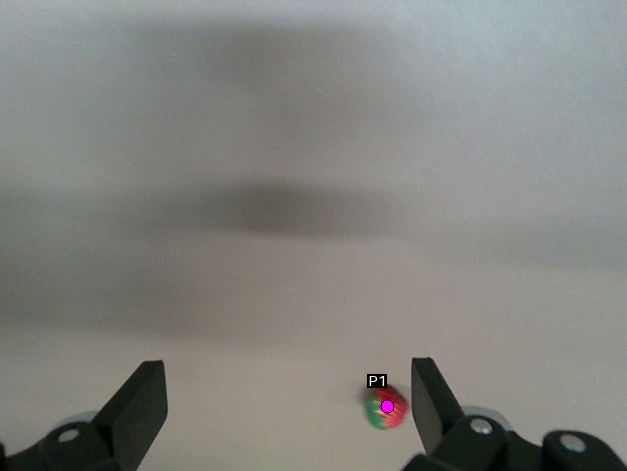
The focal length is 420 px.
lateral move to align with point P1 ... 7.0 centimeters to the right
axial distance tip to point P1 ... 15.9 centimeters
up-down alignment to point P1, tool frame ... 11.6 centimeters down
